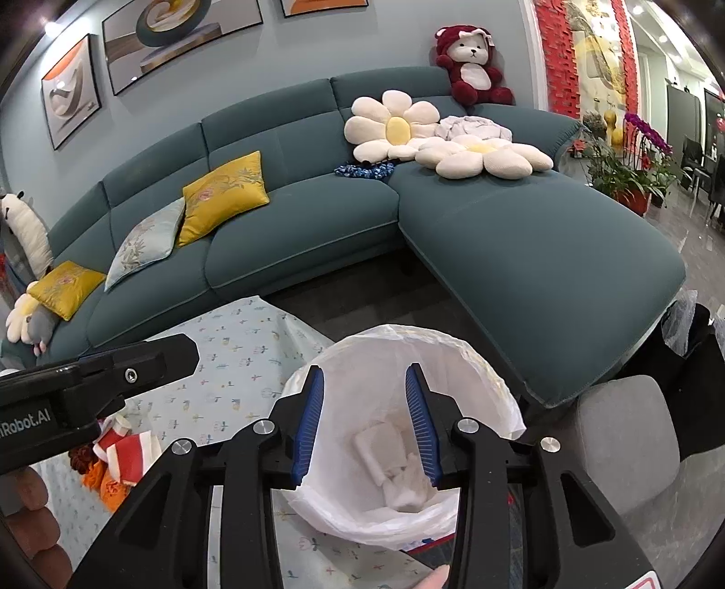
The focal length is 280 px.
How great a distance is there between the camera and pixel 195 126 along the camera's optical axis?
1.056 meters

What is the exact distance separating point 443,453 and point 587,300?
0.509 meters

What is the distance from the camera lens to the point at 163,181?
1103 millimetres

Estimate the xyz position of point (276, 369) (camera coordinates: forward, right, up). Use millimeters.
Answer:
(379, -125, -91)

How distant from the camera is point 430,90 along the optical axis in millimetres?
1225

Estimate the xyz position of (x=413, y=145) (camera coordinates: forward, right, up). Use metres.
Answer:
(1.142, 0.227, 0.737)

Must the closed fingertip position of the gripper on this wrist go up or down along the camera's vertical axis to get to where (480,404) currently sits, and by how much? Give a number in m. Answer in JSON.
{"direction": "down", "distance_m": 0.083}

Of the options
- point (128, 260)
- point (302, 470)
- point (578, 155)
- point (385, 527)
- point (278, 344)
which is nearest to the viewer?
point (302, 470)

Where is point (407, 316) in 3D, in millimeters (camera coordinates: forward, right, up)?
(1025, 157, -43)

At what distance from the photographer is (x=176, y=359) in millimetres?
101

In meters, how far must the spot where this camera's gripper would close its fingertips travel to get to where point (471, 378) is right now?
0.229

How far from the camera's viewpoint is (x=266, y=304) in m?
0.497

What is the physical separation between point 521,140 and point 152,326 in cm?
176.2

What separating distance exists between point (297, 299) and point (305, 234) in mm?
410

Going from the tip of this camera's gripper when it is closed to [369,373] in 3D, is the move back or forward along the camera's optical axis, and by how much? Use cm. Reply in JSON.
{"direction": "forward", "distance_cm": 25.4}

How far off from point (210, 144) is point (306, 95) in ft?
1.824

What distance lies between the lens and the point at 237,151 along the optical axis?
3.742 feet

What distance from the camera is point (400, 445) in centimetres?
40.8

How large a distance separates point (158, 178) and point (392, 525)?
1.685 meters

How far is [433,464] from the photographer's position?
0.071 meters

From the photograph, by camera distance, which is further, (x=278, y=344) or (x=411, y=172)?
(x=411, y=172)

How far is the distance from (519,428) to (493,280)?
34.8cm

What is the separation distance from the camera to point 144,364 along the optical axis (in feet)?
0.272

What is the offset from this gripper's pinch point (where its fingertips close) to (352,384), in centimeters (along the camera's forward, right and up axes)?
(25.3, -1.7, -7.5)

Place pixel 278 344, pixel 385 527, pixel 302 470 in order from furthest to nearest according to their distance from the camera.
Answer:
1. pixel 278 344
2. pixel 385 527
3. pixel 302 470

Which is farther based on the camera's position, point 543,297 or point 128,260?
point 128,260

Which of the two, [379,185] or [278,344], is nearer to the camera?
[278,344]
